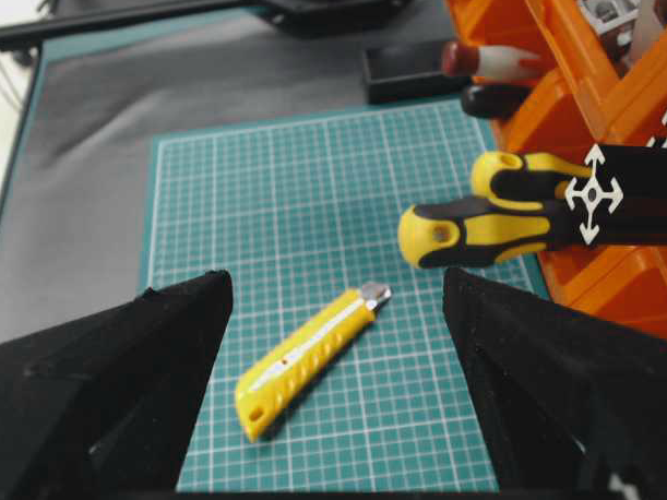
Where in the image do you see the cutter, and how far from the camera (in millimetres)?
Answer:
(311, 355), 459 mm
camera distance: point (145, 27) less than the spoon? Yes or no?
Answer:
Can't see any spoon.
